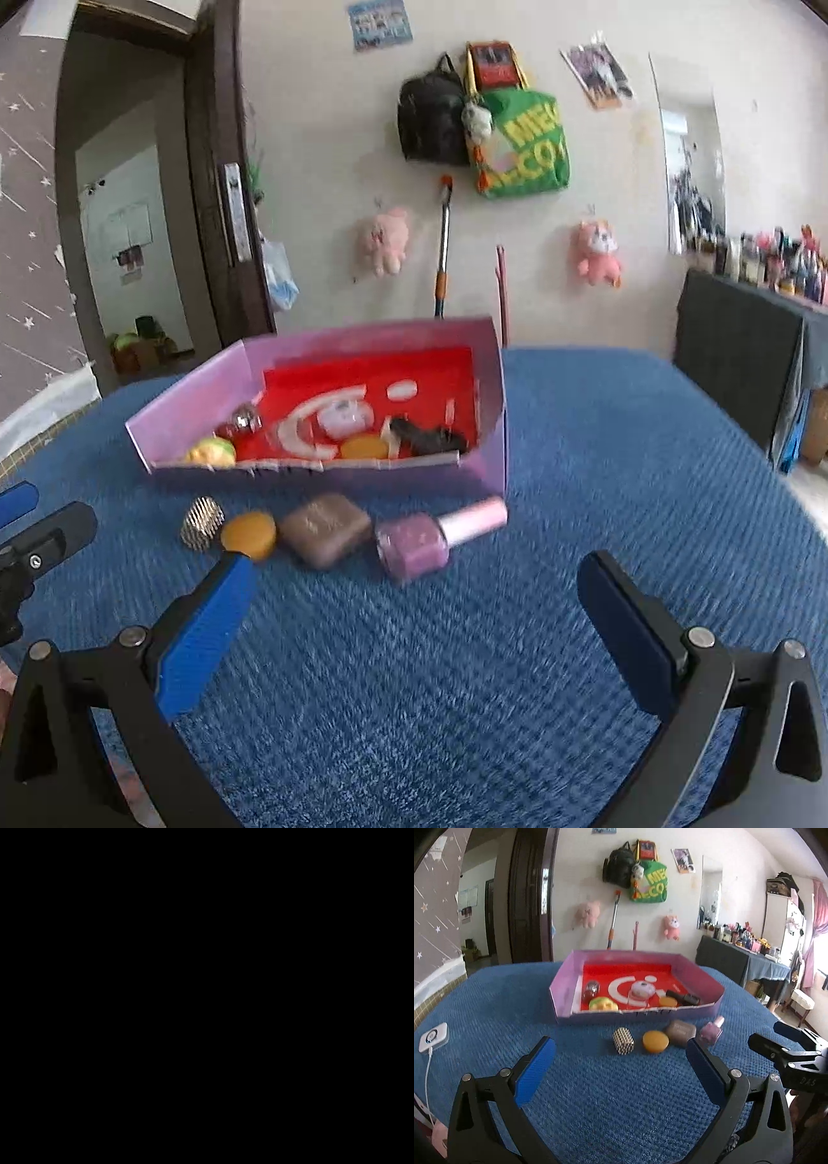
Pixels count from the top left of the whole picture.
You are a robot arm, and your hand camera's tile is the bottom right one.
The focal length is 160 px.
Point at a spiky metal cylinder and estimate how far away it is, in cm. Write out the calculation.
Location: (623, 1041)
Opposite edges: (618, 1027), (627, 1054)
Size in the image = sqrt((627 - 618)^2 + (1054 - 1027)^2) = 28 px
True size: about 3.9 cm
Distance from the camera = focal length * true size / size in the image = 160 * 3.9 / 28 = 22.3 cm
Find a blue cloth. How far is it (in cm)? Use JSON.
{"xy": [611, 1099], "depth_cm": 14.8}
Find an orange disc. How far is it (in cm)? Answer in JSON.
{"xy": [655, 1041], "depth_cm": 21.1}
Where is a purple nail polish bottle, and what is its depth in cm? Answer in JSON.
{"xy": [711, 1032], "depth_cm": 22.4}
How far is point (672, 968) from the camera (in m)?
0.456
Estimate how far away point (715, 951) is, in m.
1.281
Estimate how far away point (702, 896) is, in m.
1.265
